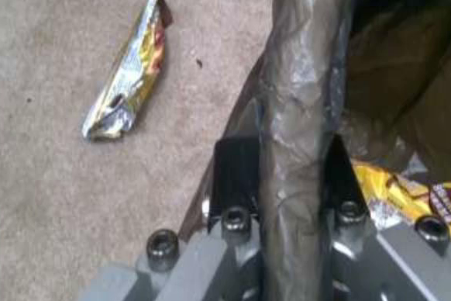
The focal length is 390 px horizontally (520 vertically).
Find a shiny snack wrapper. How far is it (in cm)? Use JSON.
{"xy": [111, 116], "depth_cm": 45.8}
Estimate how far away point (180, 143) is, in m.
0.461
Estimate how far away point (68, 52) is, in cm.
52.2
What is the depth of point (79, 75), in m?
0.505
